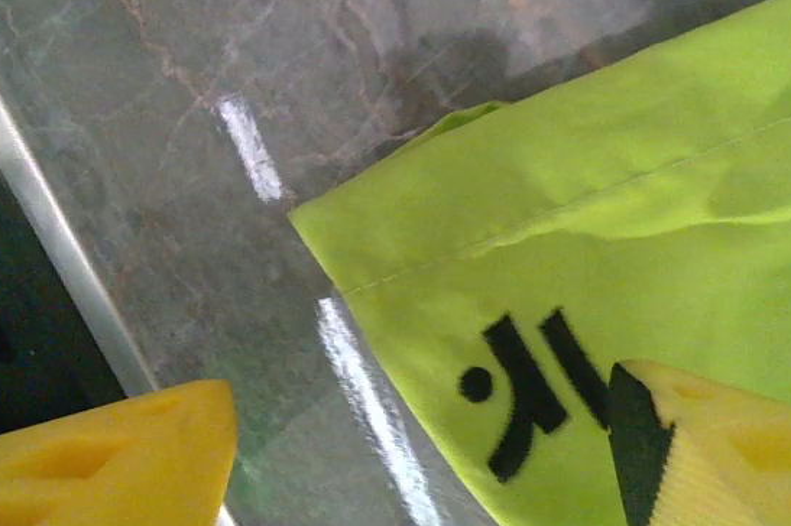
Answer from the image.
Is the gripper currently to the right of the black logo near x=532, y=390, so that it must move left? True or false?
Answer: false
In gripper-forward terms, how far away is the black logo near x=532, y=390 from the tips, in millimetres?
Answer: 13
